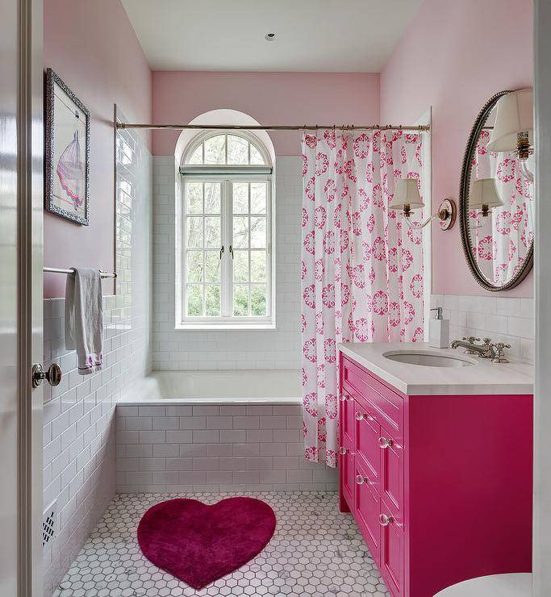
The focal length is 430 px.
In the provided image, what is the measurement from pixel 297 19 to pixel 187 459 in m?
2.79

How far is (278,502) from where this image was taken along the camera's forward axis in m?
2.40

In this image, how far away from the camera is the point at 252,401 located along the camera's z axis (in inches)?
98.0

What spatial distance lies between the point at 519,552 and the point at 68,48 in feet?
8.27

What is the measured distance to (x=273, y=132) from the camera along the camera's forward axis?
3.50 meters

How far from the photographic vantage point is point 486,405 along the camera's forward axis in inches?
51.8

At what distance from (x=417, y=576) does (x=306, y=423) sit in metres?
1.17

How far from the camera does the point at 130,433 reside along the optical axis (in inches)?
97.9

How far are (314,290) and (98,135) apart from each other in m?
1.41

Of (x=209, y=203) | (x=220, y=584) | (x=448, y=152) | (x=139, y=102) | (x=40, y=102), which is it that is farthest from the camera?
(x=209, y=203)

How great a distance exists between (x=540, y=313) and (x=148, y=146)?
3320mm

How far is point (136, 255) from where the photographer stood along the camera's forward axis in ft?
9.87

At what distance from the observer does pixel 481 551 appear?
131 centimetres

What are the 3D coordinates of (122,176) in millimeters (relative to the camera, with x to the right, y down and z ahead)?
(-946, -754, 2656)

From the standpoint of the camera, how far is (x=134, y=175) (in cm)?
293

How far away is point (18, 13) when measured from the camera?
977 millimetres

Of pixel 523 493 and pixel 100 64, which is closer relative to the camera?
pixel 523 493

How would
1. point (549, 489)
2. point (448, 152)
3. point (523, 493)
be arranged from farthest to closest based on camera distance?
point (448, 152)
point (523, 493)
point (549, 489)

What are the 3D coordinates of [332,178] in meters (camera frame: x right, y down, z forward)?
(0.32, -0.68, 2.43)

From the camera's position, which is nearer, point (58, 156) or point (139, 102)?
point (58, 156)

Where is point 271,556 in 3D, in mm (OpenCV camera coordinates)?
(-18, 1153, 1927)

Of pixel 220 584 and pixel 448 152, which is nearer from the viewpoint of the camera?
pixel 220 584

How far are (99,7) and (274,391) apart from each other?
2.68 meters
